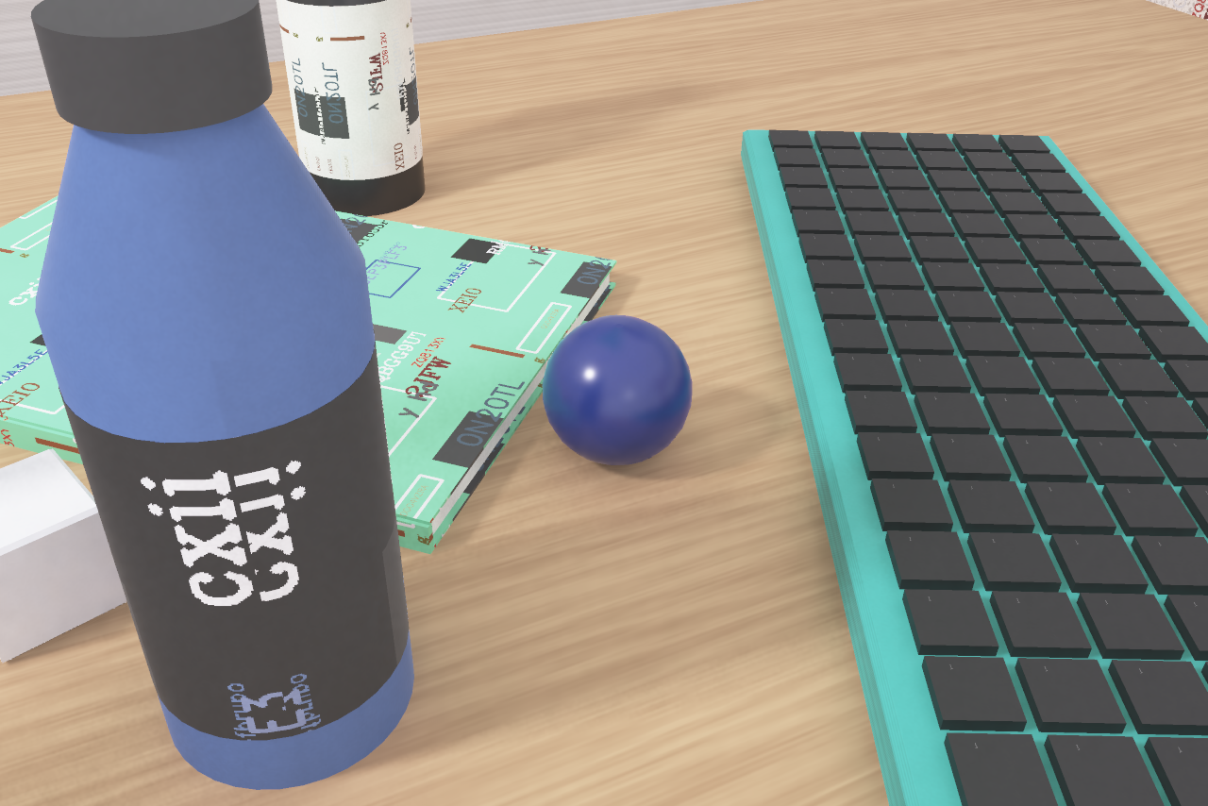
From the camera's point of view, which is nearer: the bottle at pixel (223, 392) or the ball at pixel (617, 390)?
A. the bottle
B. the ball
A.

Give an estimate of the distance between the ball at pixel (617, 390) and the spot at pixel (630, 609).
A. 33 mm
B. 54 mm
B.

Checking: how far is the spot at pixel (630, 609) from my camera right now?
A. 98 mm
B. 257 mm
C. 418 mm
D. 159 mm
B.

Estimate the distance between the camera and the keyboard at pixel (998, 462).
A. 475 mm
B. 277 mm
B.

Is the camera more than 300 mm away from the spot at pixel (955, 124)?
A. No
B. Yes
B.

